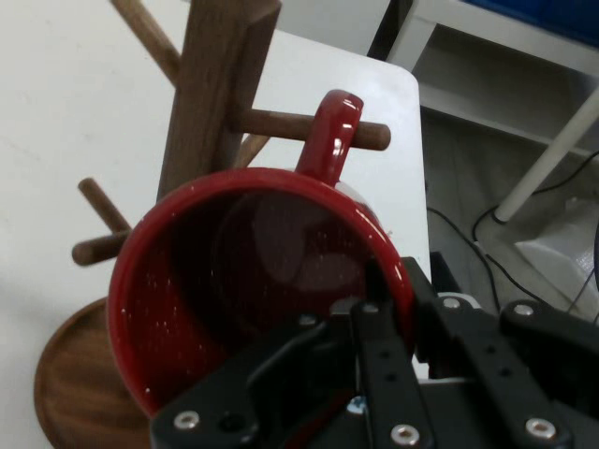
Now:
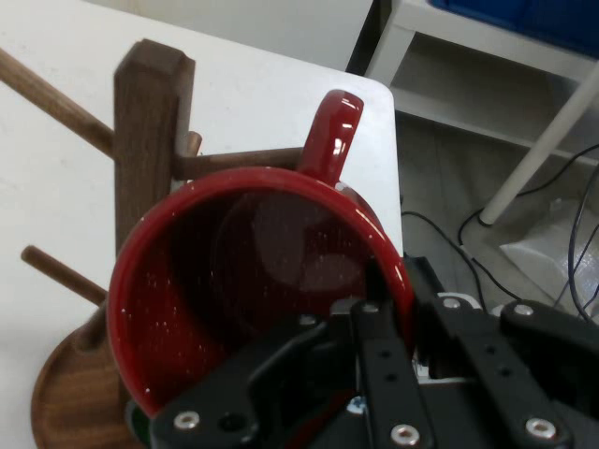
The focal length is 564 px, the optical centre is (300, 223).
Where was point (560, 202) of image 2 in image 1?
[575, 201]
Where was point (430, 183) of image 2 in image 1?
[446, 179]
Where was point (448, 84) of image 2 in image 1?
[467, 79]
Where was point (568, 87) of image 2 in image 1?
[588, 84]
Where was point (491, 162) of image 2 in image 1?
[507, 159]
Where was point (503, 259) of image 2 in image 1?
[517, 257]
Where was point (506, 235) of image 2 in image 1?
[521, 232]
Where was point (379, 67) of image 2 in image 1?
[399, 58]
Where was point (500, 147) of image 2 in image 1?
[516, 144]
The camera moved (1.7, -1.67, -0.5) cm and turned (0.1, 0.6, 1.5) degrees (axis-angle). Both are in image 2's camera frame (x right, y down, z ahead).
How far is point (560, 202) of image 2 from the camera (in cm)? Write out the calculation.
Same point in image 1: (575, 201)
Lens distortion: small
Corrected for the turn = (575, 201) rotated by (-0.1, -0.6, -1.5) degrees = (567, 195)
Parallax in x = 567 - 560 = 7 px, too small to triangulate
Depth: about 146.8 cm
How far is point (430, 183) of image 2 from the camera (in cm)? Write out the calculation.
Same point in image 1: (446, 179)
Lens distortion: small
Corrected for the turn = (446, 179) rotated by (-0.1, -0.6, -1.5) degrees = (439, 176)
Parallax in x = 439 - 430 = 9 px, too small to triangulate
Depth: about 143.9 cm
